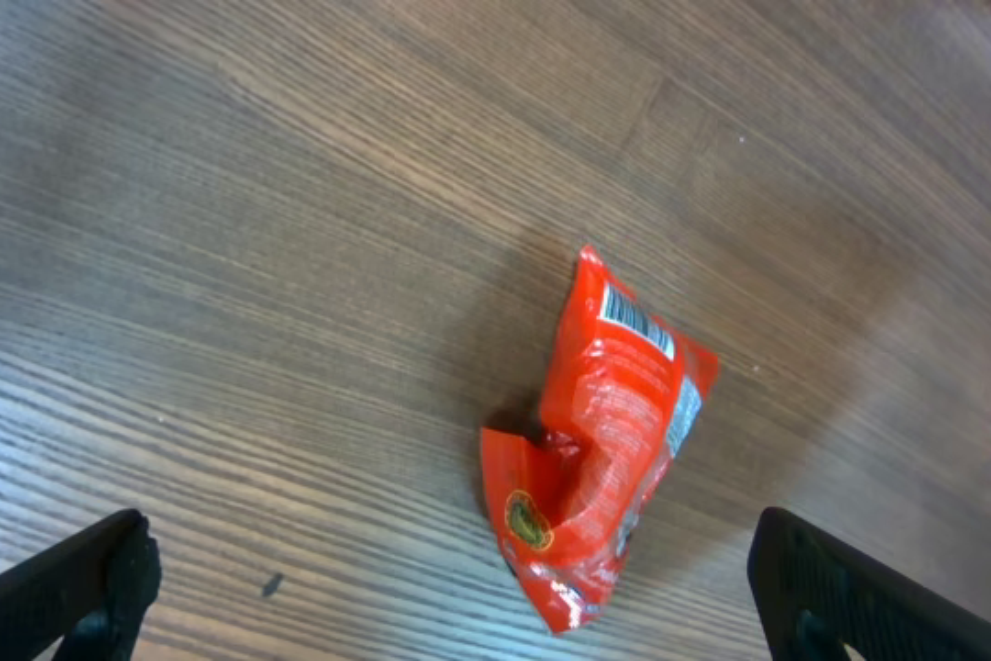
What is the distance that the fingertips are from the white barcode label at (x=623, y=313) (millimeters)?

176 mm.

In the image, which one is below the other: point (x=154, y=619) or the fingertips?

Point (x=154, y=619).

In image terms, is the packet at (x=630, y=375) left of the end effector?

No.

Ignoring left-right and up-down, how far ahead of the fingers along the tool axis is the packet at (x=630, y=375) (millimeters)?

140 mm.

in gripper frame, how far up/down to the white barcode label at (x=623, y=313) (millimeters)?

Down 31 mm.

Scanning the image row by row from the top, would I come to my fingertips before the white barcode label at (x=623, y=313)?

No.

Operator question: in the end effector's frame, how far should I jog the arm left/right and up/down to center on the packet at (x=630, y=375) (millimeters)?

Right 72 mm; down 51 mm.

